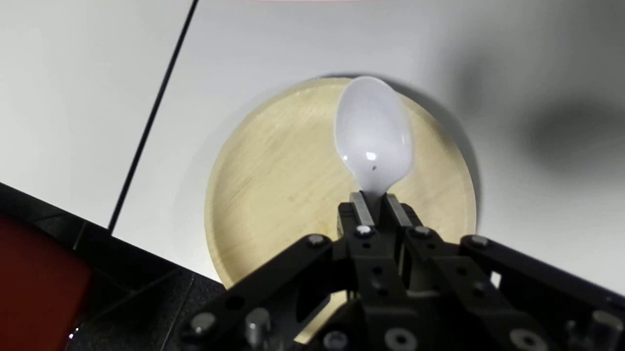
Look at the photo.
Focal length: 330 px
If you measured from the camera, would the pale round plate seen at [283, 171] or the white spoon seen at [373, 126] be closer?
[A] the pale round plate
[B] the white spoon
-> B
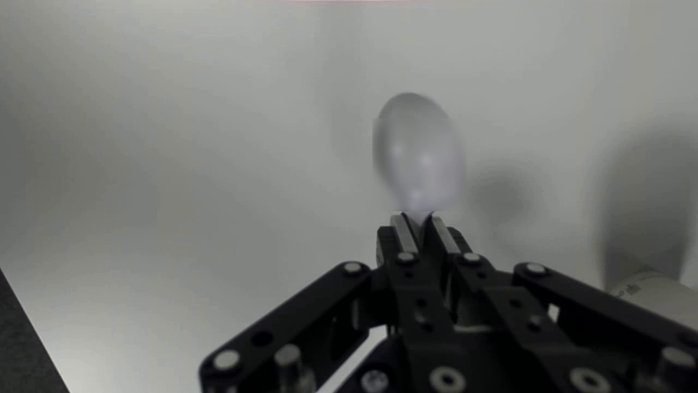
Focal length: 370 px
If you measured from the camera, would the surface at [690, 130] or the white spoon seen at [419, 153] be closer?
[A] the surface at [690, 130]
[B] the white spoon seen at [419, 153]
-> B
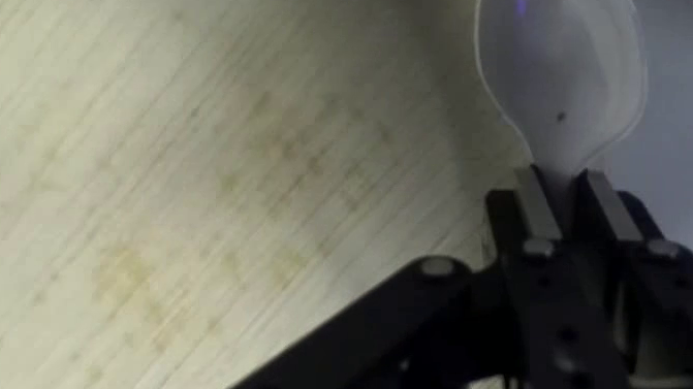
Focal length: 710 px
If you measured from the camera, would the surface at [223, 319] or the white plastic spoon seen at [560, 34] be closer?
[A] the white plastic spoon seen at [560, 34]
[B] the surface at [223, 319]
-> A
